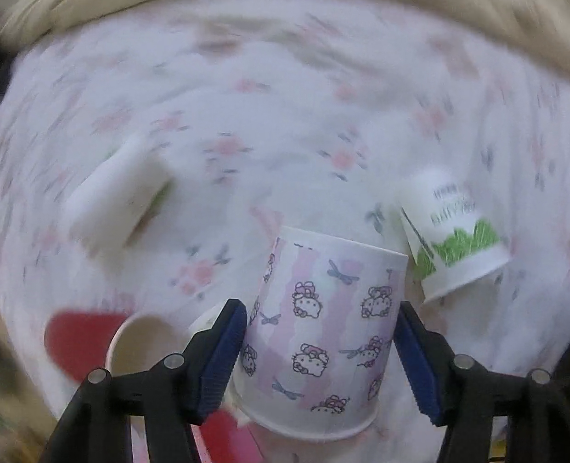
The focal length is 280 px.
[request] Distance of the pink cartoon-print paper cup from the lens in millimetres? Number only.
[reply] 90
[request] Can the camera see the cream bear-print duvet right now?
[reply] No.
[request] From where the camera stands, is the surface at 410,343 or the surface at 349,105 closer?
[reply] surface at 410,343
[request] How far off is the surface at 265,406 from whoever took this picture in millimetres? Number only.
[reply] 94
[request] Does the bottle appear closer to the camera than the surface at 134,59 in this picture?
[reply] Not in the image.
